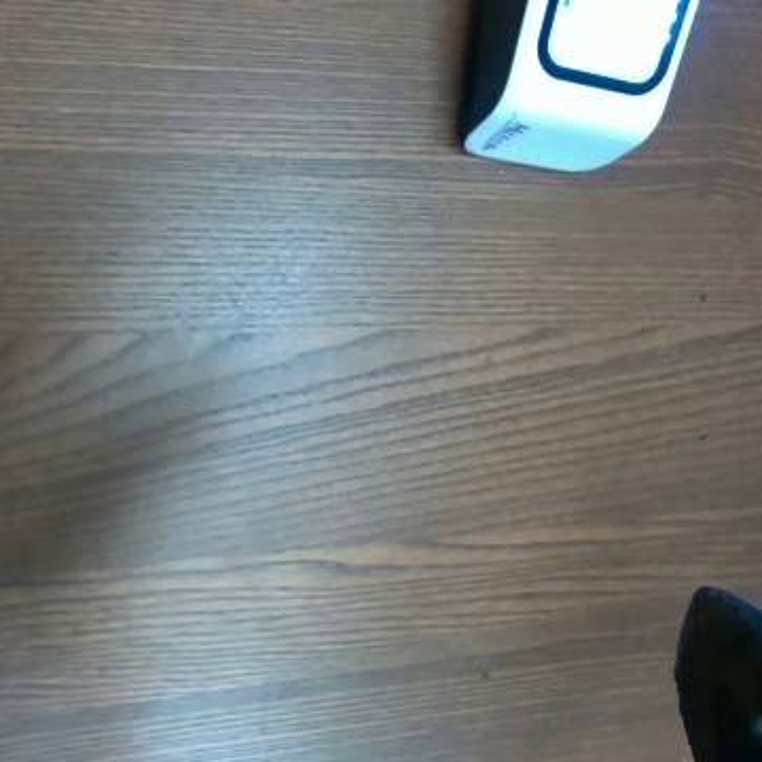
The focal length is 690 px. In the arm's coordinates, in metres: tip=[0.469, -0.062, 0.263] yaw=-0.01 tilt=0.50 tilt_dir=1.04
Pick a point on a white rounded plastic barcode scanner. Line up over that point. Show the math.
White rounded plastic barcode scanner: at (572, 56)
Where the gripper would land: (168, 432)
Gap right in the image ≈ 0.183 m
Gap up in the image ≈ 0.183 m
Image right, in the arm's axes = (cos(yaw), sin(yaw)) = (cos(-0.01), sin(-0.01)) = (1.000, -0.010)
Image up, in the arm's axes = (-sin(yaw), cos(yaw)) = (0.010, 1.000)
Move = gap right * image right + gap up * image up = 0.183 * (1.000, -0.010) + 0.183 * (0.010, 1.000) = (0.185, 0.181) m
Target = tip + move = (0.469, -0.062) + (0.185, 0.181) = (0.654, 0.119) m
Length of the move = sqrt(0.185^2 + 0.181^2) = 0.259 m
Lined up to begin with (within 0.02 m)? 0.259 >= 0.02, so no
